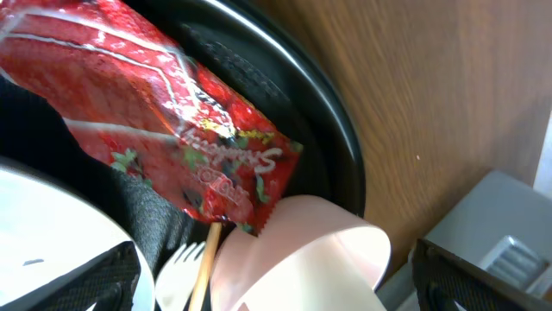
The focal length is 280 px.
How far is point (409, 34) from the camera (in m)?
0.18
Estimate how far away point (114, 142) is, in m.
0.09
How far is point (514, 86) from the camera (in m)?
0.28
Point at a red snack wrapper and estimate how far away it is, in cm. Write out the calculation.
Pixel: (156, 117)
Endpoints: (96, 158), (182, 52)
Size in pixels = √((182 − 96)² + (158 − 52)²) = 136 px
Actual size ≈ 4.6 cm
Distance = focal length × actual size / size in pixels = 280 × 4.6 / 136 = 9.5 cm
